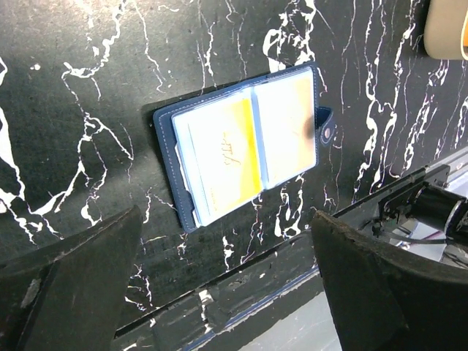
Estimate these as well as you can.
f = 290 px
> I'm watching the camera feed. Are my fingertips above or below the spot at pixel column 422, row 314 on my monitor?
above
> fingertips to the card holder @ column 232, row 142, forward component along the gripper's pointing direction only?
82 millimetres
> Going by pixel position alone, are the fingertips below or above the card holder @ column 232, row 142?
below
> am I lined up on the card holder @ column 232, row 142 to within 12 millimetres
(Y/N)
N
